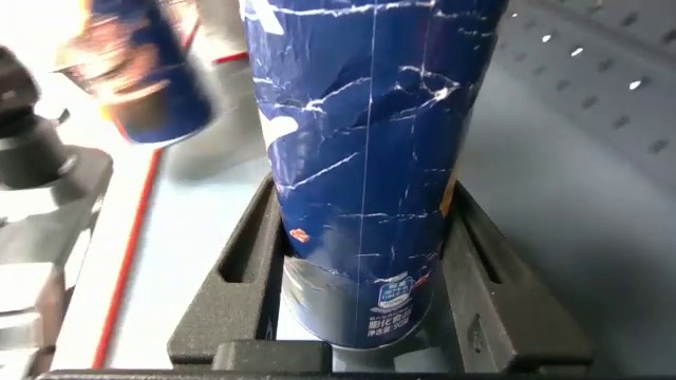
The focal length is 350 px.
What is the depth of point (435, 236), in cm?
9.5
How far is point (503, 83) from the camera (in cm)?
26.2
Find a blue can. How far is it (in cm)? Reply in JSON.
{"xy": [123, 59], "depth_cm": 18.6}
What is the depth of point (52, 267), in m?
0.37
